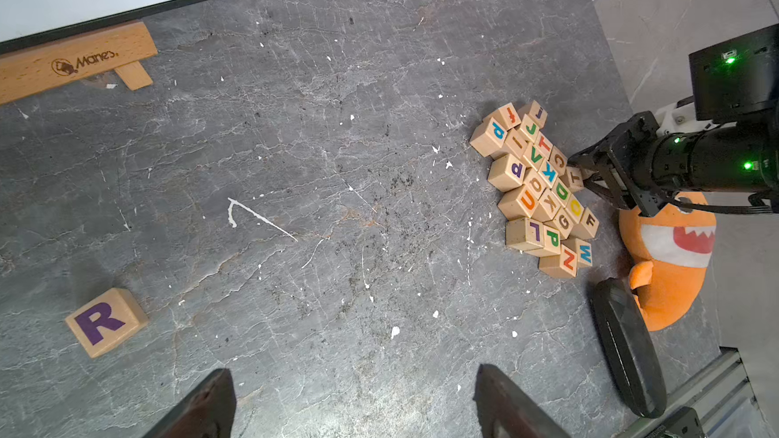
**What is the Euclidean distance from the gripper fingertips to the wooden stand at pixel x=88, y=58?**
~250 millimeters

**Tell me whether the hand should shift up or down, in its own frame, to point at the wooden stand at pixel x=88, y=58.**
up

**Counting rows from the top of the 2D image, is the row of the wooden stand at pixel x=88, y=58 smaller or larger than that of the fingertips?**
smaller

